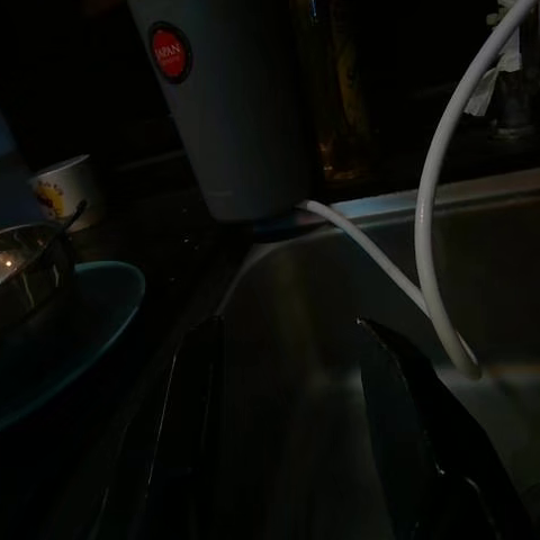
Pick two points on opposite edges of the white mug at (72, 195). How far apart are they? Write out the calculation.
Actual span ≈ 7.3 cm
Opposite edges: (45, 206), (99, 185)
Apparent span = √((99 − 45)² + (206 − 185)²) = 58 px
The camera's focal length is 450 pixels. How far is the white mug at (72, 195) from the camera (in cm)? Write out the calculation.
Distance from the camera = focal length × actual span ÷ apparent span = 450 × 7.3 ÷ 58 = 56.6 cm
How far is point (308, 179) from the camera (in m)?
0.45
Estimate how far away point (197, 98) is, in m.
0.39
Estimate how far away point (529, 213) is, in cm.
39.1
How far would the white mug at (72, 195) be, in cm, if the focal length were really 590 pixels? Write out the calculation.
Distance from the camera = focal length × actual span ÷ apparent span = 590 × 7.3 ÷ 58 = 74.3 cm
